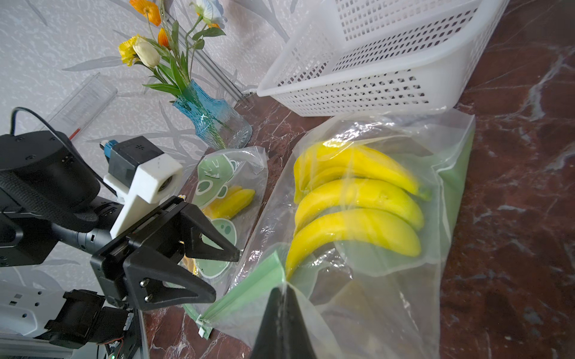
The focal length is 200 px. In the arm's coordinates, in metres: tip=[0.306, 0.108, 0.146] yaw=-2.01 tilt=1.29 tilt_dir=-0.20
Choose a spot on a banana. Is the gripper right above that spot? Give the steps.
Banana: pixel (368, 193)
Where the gripper would land: (383, 336)
Offset right in the image ≈ 0.034 m, ignoring height (the point only appears left of the landing spot because of the viewpoint)
Offset up in the image ≈ 0.102 m
Image right, in the arm's axes = (cos(yaw), sin(yaw)) = (cos(-2.01), sin(-2.01)) = (-0.425, -0.905)
Image up, in the arm's axes = (-sin(yaw), cos(yaw)) = (0.905, -0.425)
Move = offset right × image right + offset up × image up = 0.034 × (-0.425, -0.905) + 0.102 × (0.905, -0.425) = (0.078, -0.074) m
New position = tip + move = (0.306, 0.108) + (0.078, -0.074) = (0.384, 0.034) m
Length of the move = √(0.078² + (-0.074)²) = 0.108 m
Lined up (within 0.02 m)? 0.108 ≥ 0.02, so no
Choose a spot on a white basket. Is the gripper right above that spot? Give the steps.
White basket: pixel (370, 55)
Where the gripper would land: (383, 336)
Offset right in the image ≈ 0.113 m, ignoring height (the point only appears left of the landing spot because of the viewpoint)
Offset up in the image ≈ 0.408 m
Image right, in the arm's axes = (cos(yaw), sin(yaw)) = (cos(-2.01), sin(-2.01)) = (-0.425, -0.905)
Image up, in the arm's axes = (-sin(yaw), cos(yaw)) = (0.905, -0.425)
Move = offset right × image right + offset up × image up = 0.113 × (-0.425, -0.905) + 0.408 × (0.905, -0.425) = (0.321, -0.276) m
New position = tip + move = (0.306, 0.108) + (0.321, -0.276) = (0.627, -0.168) m
Length of the move = √(0.321² + (-0.276)²) = 0.423 m
Lined up (within 0.02 m)? 0.423 ≥ 0.02, so no
